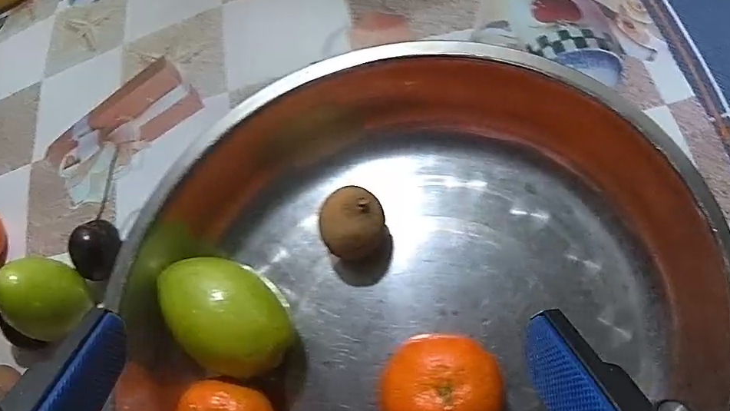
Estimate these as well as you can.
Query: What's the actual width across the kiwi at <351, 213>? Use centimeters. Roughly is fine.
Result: 2 cm.
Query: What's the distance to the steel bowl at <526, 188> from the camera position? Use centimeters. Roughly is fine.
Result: 17 cm.
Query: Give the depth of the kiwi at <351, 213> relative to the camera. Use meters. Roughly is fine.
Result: 0.17 m.
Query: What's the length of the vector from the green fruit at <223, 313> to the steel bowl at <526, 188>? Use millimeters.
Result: 123 mm.
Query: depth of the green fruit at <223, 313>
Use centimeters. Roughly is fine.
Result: 15 cm.
